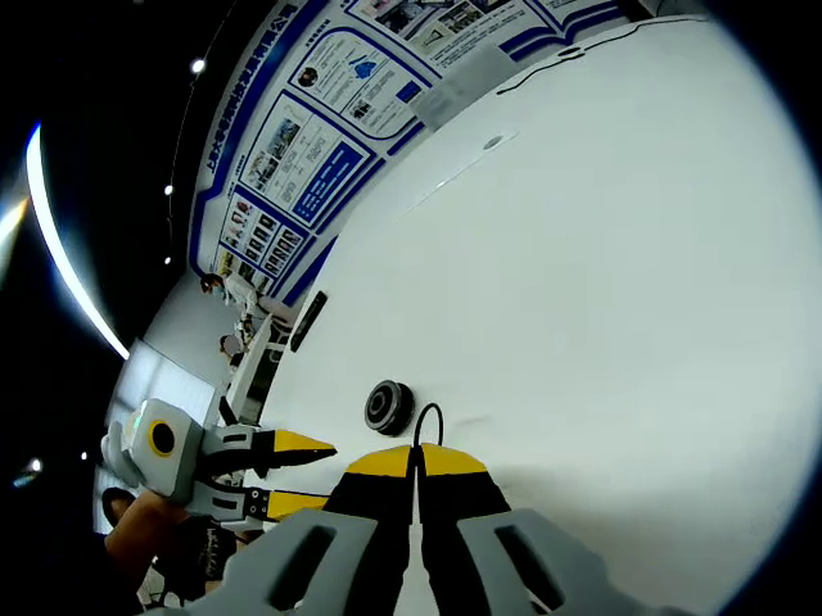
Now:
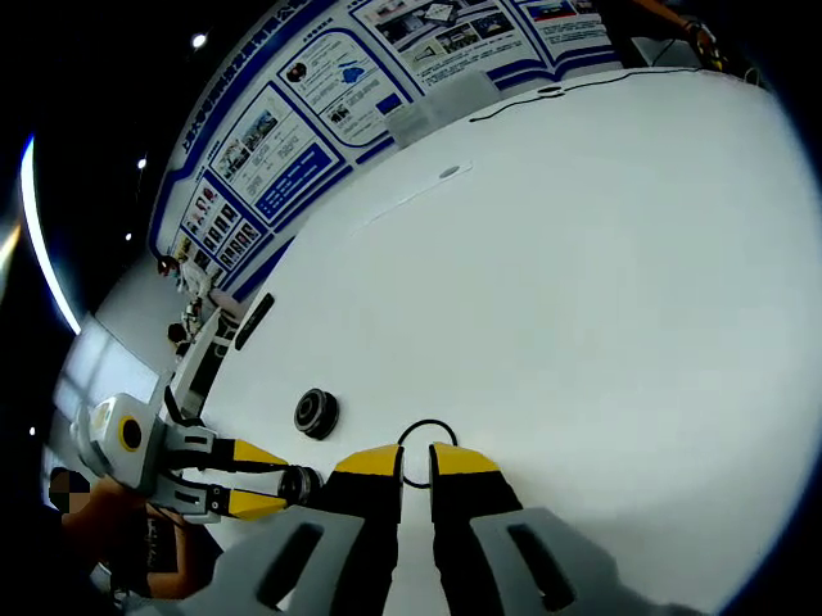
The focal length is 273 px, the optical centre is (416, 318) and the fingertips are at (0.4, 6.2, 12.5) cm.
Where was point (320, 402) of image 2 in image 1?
[394, 395]
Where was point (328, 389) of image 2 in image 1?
[400, 380]
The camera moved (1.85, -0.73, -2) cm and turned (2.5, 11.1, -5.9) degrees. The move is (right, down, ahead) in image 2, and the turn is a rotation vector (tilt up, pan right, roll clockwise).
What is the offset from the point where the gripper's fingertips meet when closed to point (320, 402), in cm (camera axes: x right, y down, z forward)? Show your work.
In image 1: (394, 395)
Lens distortion: too large to triangulate
Estimated depth ≈ 20.5 cm
Right of the camera ≈ -7.8 cm
Down from the camera ≈ 6.9 cm
Offset = (right, down, depth) − fingertips = (-7.8, 6.9, 20.5) − (0.4, 6.2, 12.5) = (-8.2, 0.7, 8.0) cm
Between the fingers? no
